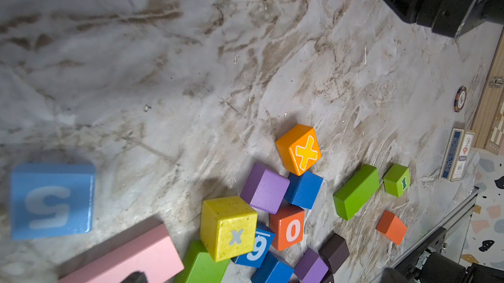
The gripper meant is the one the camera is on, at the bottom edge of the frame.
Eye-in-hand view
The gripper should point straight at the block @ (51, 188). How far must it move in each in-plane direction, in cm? left by 9.8 centimetres / up by 2.4 centimetres
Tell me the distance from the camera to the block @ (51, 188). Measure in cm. 10.8 centimetres
